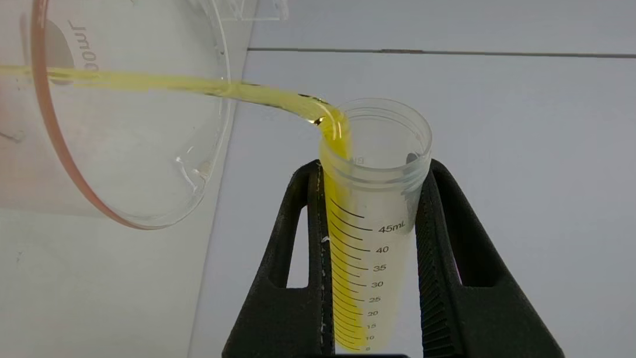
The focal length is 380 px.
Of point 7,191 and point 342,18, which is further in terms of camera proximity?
point 342,18

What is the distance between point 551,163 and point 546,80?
92mm

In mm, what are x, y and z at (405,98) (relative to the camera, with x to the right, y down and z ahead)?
(92, -84, 396)

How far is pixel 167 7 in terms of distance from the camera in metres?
0.291

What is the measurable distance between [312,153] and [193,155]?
11.5 cm

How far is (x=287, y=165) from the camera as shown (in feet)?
1.281

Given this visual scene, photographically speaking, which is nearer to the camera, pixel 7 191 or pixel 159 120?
pixel 7 191

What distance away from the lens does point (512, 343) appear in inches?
2.26

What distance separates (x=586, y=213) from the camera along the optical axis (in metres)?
0.330

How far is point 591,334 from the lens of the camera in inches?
11.76

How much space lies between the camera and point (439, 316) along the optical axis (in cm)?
6.8

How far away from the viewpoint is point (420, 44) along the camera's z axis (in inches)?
16.30

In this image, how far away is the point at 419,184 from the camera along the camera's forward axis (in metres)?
0.095

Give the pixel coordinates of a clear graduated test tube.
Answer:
(369, 228)

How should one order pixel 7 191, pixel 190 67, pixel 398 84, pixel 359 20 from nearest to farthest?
pixel 7 191
pixel 190 67
pixel 398 84
pixel 359 20

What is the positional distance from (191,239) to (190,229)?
0.033 ft

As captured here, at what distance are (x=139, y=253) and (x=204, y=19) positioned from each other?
21.0 centimetres

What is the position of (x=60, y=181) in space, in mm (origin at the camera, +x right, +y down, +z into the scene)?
(-133, 2, 203)
